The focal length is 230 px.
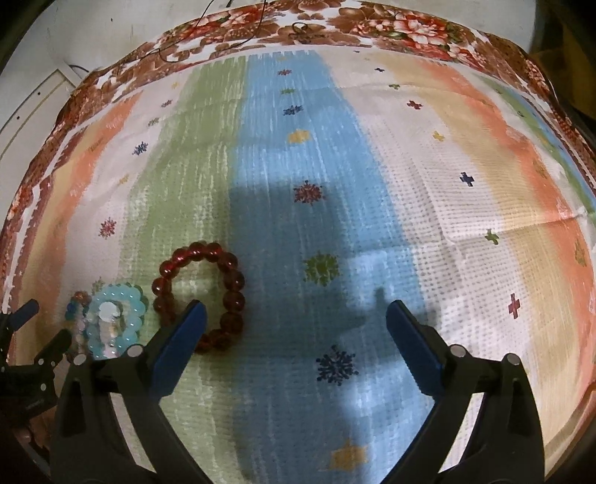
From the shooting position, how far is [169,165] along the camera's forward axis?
0.193m

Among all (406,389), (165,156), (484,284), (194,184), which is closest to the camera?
(406,389)

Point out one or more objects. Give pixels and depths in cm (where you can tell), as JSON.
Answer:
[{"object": "dark red bracelet", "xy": [201, 290]}, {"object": "cloth", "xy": [409, 185], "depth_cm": 15.9}, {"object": "pale blue bracelet", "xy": [115, 319]}]

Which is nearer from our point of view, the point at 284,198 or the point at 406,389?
the point at 406,389

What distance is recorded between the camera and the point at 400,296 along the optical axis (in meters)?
0.125

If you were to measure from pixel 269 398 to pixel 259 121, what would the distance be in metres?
0.237

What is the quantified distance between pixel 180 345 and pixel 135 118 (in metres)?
0.369

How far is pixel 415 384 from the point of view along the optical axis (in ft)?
0.328

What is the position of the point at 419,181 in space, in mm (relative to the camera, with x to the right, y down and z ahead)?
(97, -48, 160)

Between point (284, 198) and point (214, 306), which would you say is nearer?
point (214, 306)

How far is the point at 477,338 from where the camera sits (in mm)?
105

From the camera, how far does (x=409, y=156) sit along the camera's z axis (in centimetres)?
17.3

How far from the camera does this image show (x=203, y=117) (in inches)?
8.94

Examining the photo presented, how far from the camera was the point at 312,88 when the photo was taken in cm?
23.8

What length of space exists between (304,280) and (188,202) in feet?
0.373

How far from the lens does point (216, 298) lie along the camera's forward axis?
0.135 m

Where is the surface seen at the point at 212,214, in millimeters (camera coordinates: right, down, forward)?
(-63, -20, 162)

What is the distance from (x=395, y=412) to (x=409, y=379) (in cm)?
2.1
